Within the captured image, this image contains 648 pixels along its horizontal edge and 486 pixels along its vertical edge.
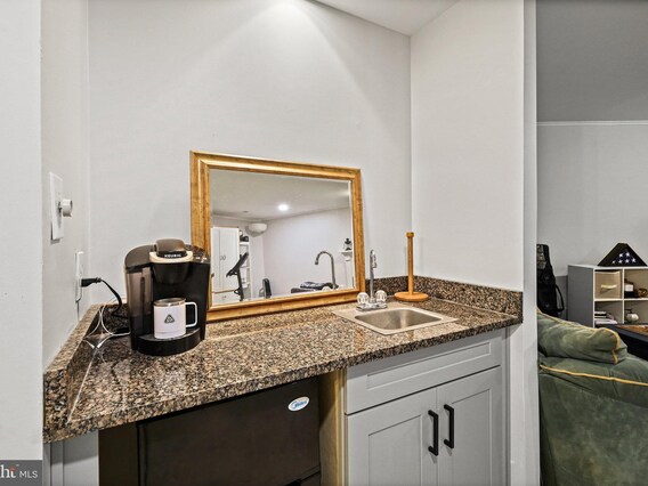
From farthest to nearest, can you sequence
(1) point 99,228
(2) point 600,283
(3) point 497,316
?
(2) point 600,283
(3) point 497,316
(1) point 99,228

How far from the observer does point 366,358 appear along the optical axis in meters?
1.03

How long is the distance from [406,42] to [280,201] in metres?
1.37

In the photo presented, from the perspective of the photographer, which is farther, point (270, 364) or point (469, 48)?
point (469, 48)

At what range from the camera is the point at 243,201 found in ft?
4.93

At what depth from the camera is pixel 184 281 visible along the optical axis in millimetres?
1088

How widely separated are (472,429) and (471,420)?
4 cm

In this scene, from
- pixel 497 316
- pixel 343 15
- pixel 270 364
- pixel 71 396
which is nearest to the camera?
pixel 71 396

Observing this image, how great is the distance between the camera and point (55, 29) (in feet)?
2.59

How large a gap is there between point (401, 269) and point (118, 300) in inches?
57.3

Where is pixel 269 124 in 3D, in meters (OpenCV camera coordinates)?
(-0.26, -0.58, 1.59)

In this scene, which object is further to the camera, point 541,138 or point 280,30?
point 541,138

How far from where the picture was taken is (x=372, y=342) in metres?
1.12

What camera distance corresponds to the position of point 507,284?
151cm

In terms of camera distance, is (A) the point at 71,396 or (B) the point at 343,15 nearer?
(A) the point at 71,396

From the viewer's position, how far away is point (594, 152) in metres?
3.96

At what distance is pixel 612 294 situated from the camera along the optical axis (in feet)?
11.4

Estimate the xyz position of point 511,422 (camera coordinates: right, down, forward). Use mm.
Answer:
(861, 824, 1474)

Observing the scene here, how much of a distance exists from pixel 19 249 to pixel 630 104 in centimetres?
503

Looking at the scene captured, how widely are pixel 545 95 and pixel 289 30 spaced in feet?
9.61

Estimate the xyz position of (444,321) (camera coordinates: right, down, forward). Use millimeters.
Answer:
(524, 339, 1402)

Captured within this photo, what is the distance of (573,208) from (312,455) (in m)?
4.37

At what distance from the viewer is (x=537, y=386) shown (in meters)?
1.41
